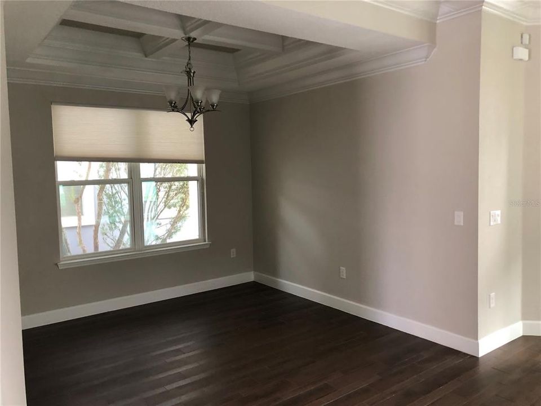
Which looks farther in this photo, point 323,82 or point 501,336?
point 323,82

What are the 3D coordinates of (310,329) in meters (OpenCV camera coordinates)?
(0.38, 1.20, 3.99)

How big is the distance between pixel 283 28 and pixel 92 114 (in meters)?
2.49

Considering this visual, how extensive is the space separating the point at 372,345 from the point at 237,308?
5.28 ft

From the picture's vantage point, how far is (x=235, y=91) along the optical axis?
5.28 m

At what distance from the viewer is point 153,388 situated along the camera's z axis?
3.00 meters

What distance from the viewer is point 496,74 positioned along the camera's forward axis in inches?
128

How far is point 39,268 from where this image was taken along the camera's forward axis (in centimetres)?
420

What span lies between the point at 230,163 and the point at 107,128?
158cm

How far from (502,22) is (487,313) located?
2.28m

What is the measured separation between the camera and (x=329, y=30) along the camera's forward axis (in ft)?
9.70

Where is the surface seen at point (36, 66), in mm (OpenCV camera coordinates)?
(-2137, -1250, 3863)

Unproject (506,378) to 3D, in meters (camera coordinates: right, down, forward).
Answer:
(1.66, 1.23, 2.98)

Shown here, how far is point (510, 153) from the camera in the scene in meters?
3.46

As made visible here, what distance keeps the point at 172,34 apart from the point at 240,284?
3.27m

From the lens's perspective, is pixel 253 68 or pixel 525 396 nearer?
pixel 525 396

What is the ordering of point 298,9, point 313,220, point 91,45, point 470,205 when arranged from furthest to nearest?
point 313,220 → point 91,45 → point 470,205 → point 298,9

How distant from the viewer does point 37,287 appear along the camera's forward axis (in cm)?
420

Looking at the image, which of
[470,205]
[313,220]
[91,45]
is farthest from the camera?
[313,220]

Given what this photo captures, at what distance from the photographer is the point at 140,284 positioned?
4.84m

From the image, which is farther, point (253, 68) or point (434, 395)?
point (253, 68)

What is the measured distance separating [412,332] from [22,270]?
373 cm

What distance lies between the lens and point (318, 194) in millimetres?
4688
